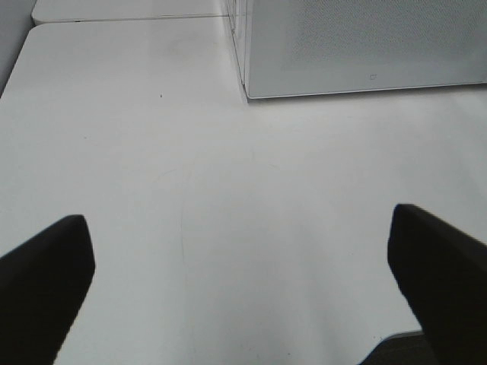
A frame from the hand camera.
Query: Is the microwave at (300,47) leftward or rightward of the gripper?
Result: Right.
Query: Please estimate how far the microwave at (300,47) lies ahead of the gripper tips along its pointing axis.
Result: Around 385 mm.
